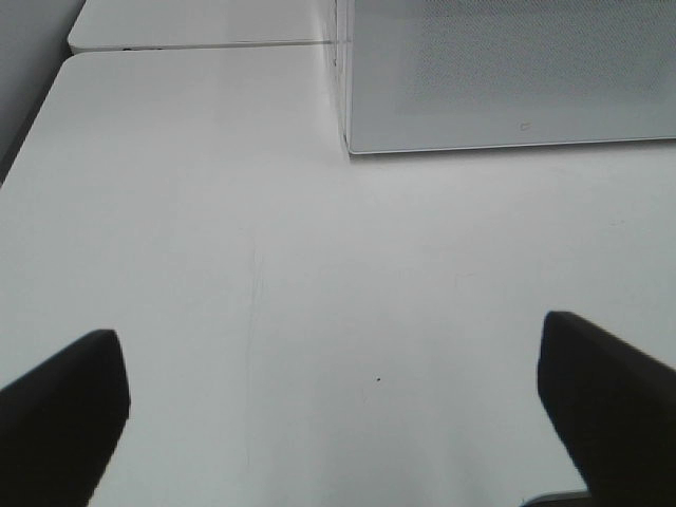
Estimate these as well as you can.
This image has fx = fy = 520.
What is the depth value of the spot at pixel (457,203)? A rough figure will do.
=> 50 centimeters.
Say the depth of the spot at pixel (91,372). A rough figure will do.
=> 10 centimeters.
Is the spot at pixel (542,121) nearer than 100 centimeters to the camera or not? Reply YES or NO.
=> YES.
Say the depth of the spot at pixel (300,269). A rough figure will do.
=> 45 centimeters.
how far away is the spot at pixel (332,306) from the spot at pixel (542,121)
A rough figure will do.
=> 28 centimeters.
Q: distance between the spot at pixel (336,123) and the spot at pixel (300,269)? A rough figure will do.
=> 21 centimeters.
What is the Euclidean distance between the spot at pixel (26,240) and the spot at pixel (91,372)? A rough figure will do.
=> 44 centimeters.
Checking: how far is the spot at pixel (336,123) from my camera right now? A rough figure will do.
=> 59 centimeters.
